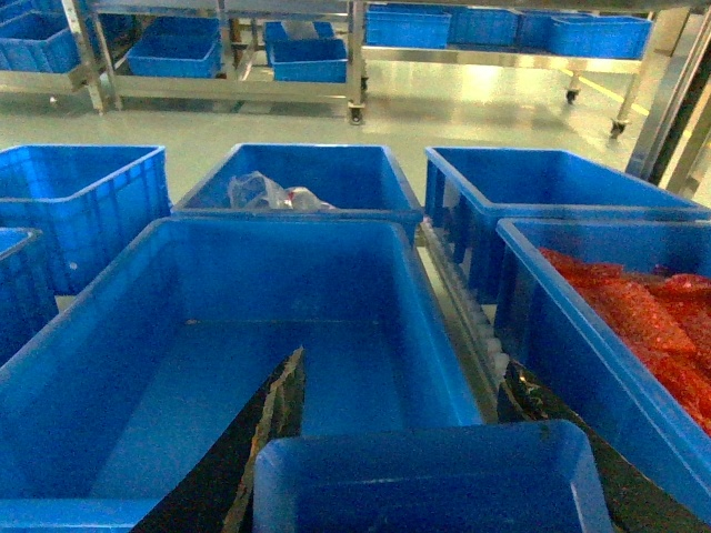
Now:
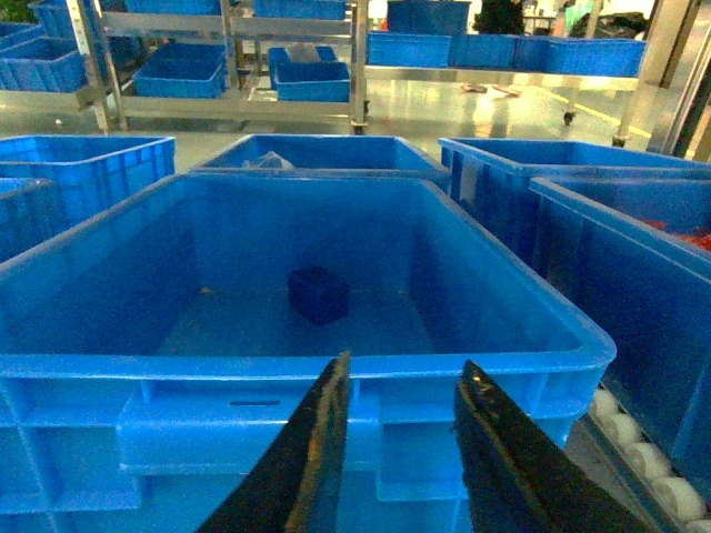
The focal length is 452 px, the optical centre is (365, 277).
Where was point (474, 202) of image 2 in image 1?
[454, 221]
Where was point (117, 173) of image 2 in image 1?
[107, 198]
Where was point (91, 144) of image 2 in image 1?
[82, 154]
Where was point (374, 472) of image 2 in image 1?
out of view
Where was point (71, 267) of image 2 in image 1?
[58, 355]
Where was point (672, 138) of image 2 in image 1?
[651, 158]
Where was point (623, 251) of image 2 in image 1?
[566, 320]
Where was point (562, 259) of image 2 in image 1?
[521, 306]
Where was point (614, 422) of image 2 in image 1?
hidden
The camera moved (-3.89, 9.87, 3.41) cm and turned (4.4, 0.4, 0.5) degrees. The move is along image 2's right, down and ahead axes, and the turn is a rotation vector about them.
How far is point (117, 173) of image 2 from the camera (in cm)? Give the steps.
Same point in image 1: (107, 198)
Lens distortion: small
With the camera's turn undone = (107, 198) rotated by (-4.4, -0.4, -0.5) degrees = (105, 235)
Shift in y = 235 - 173 = 62 px
Pixels from centre = 235 - 277 = -42 px
Depth = (focal length * move down - pixels from centre * move ahead) / shift = (452 * 9.87 - (-42) * 3.41) / 62 = (4461.24 - (-143.22)) / 62 = 4604.46 / 62 = 74.3 cm
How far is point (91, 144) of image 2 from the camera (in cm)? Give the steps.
Same point in image 1: (82, 154)
Lens distortion: small
With the camera's turn undone = (82, 154) rotated by (-4.4, -0.4, -0.5) degrees = (82, 193)
Shift in y = 193 - 144 = 49 px
Pixels from centre = 193 - 277 = -84 px
Depth = (focal length * move down - pixels from centre * move ahead) / shift = (452 * 9.87 - (-84) * 3.41) / 49 = (4461.24 - (-286.44)) / 49 = 4747.68 / 49 = 96.9 cm
